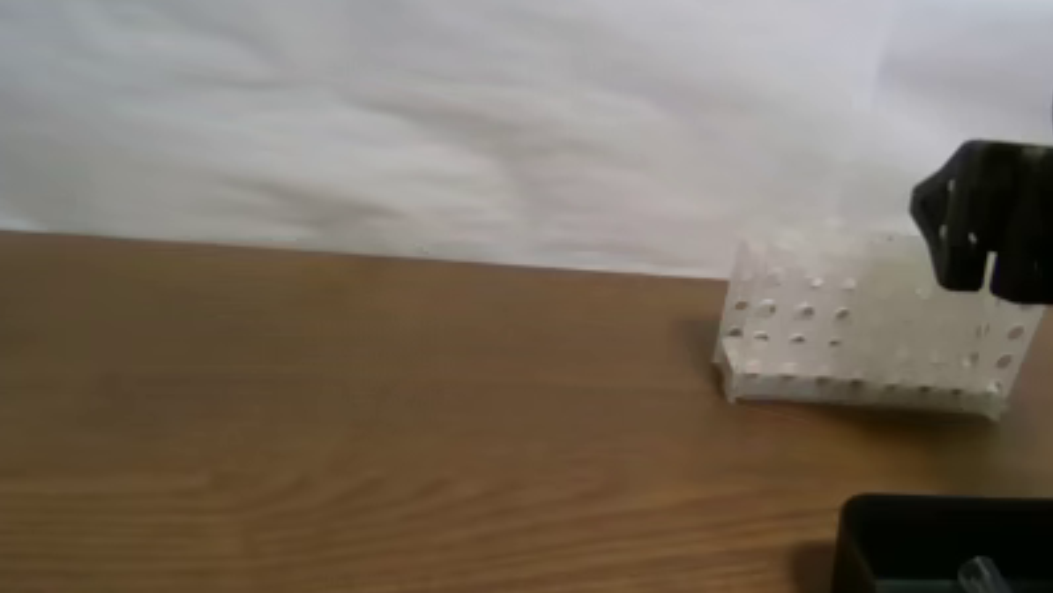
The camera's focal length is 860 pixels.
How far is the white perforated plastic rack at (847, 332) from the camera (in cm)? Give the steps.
Real size ≈ 18.4 cm
Opposite edges: (723, 312), (1032, 331)
Size in pixels = √((1032 - 723)² + (331 - 312)²) = 310 px
Distance from the camera = focal length × real size / size in pixels = 860 × 18.4 / 310 = 51.0 cm
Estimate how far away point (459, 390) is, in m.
0.482
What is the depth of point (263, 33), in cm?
54.1
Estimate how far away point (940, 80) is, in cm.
61.0
